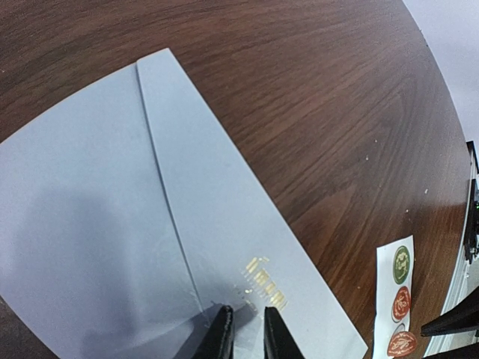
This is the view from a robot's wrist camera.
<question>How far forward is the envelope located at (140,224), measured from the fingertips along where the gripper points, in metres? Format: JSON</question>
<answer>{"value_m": 0.008}</answer>
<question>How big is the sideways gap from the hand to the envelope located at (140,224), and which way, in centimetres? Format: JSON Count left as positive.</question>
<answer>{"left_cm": 3.9}</answer>
